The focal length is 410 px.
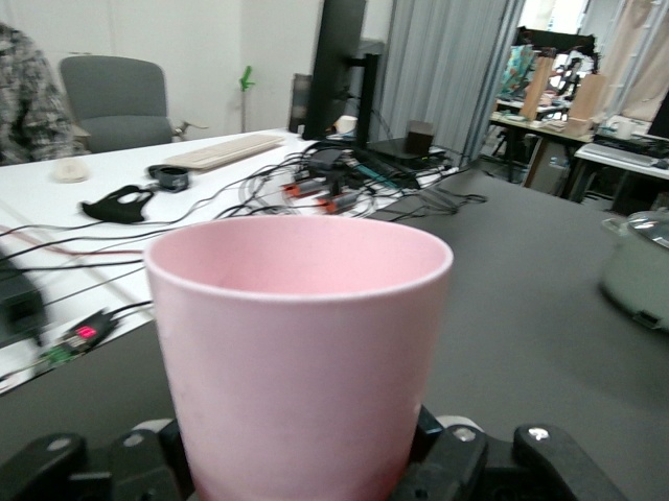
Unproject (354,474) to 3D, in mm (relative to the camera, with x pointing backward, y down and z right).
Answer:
(-95, 52, 4)

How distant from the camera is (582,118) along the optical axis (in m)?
2.327

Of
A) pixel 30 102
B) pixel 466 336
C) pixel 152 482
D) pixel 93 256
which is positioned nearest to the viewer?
pixel 152 482

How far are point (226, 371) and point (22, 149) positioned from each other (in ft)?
4.875

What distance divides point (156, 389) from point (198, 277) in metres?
0.381

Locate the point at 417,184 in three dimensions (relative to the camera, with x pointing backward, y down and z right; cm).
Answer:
(-113.2, -19.7, 22.2)

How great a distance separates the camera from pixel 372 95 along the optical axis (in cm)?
104.5

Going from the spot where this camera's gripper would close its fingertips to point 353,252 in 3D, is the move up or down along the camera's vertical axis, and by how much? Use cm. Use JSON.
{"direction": "up", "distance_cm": 6.3}

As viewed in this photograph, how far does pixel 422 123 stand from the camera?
138.5 centimetres

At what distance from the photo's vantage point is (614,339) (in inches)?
24.50

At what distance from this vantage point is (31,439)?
366 mm

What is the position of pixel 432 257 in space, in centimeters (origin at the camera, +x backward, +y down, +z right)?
(-10.9, 0.1, 2.5)

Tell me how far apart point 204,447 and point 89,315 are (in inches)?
20.51

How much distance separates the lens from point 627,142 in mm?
2187

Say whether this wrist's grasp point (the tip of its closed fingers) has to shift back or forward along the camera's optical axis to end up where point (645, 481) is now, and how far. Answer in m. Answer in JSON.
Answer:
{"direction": "forward", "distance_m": 0.247}

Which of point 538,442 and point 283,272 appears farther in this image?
point 283,272

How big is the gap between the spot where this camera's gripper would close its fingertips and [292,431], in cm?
8.3

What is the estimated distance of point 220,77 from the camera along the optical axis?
2412 millimetres

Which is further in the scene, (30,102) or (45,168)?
(30,102)

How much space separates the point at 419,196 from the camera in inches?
41.79

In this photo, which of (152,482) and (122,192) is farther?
(122,192)

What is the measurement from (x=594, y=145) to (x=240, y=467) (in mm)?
2643

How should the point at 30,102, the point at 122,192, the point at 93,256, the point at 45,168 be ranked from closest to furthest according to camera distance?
the point at 93,256, the point at 122,192, the point at 45,168, the point at 30,102

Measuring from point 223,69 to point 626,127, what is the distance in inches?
93.17

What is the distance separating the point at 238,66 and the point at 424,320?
2.740m

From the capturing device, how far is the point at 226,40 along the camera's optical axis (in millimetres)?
2355

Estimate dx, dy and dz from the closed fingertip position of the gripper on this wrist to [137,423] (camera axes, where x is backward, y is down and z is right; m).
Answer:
(-0.228, 0.103, -0.186)
